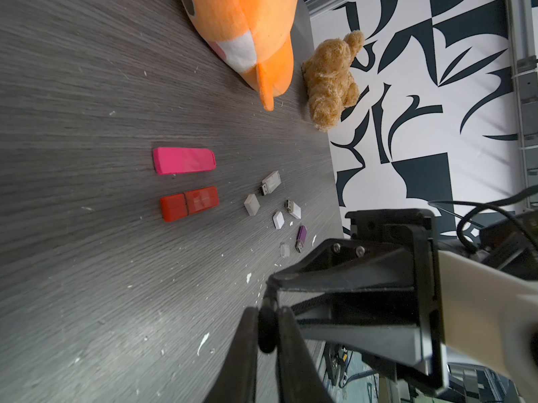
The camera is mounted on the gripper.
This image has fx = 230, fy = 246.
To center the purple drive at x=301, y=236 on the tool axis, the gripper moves 2.5 inches to the right and 5.7 inches down.
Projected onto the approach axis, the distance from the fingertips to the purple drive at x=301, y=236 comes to 9.7 inches.
